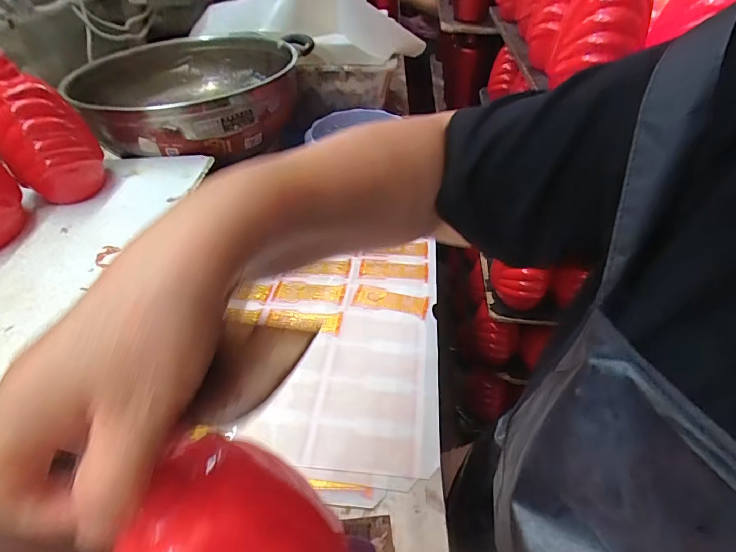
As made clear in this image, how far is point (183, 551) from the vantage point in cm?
16.7

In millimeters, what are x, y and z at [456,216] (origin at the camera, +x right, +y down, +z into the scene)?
(61, -41, 281)

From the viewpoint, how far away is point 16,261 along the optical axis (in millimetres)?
412

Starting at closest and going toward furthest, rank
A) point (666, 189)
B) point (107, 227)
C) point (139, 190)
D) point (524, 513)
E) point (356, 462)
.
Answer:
point (666, 189), point (524, 513), point (356, 462), point (107, 227), point (139, 190)

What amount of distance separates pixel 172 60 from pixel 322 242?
784mm

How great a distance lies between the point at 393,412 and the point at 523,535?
217mm

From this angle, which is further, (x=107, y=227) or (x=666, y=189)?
(x=107, y=227)

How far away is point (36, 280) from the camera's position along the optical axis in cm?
38.7

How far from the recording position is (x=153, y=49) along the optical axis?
785 mm

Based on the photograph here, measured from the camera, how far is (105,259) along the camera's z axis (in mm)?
406

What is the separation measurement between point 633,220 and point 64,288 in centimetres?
44.5

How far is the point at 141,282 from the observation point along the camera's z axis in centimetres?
15.0

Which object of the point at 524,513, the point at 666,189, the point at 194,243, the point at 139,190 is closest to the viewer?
the point at 194,243

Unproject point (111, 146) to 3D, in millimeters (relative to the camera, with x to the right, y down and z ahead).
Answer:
(-352, -177, 564)

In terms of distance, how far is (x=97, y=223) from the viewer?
44.2 centimetres

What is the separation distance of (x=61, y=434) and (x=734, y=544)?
24.7cm

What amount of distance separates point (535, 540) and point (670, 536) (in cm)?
5.9

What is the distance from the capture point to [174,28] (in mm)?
1193

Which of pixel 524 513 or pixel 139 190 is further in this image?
pixel 139 190

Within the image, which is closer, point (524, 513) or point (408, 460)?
point (524, 513)

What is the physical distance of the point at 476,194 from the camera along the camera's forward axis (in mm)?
266

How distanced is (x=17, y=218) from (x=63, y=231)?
0.049 m

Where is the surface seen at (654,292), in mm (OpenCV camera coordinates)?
(131, 7, 188)
